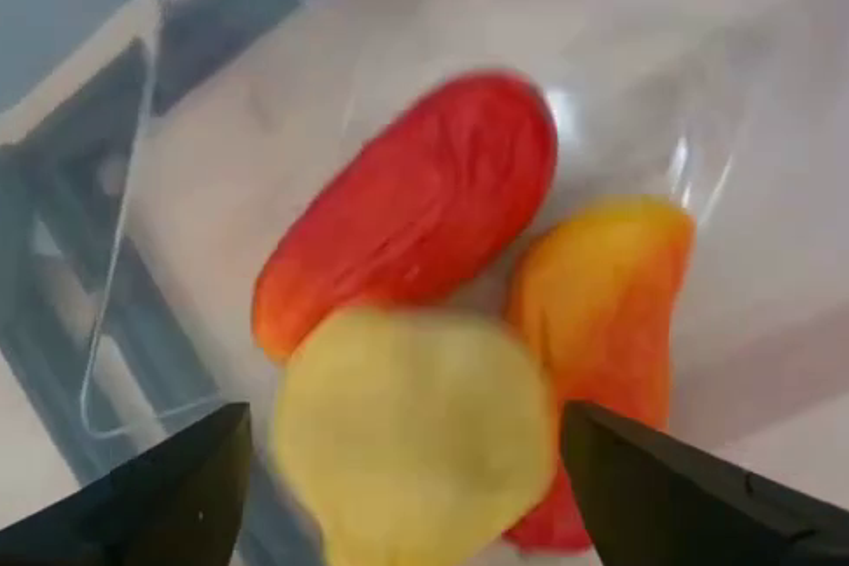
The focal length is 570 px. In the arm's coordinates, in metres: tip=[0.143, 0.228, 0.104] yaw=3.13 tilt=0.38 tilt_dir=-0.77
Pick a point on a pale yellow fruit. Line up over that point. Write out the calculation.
Pale yellow fruit: at (406, 435)
Spot straight below the gripper: (452, 370)
Offset right in the picture ≈ -0.013 m
Offset up in the picture ≈ -0.019 m
Picture right, in the arm's axes = (cos(yaw), sin(yaw)) = (cos(3.13), sin(3.13)) = (-1.000, 0.012)
Picture up, in the arm's axes = (-sin(yaw), cos(yaw)) = (-0.012, -1.000)
Move = offset right × picture right + offset up × picture up = -0.013 × (-1.000, 0.012) + (-0.019) × (-0.012, -1.000) = (0.013, 0.019) m
New position = tip + move = (0.143, 0.228) + (0.013, 0.019) = (0.156, 0.247) m
Distance to move = √(0.013² + 0.019²) = 0.023 m
Lined up to begin with (within 0.02 m)? 0.023 ≥ 0.02, so no
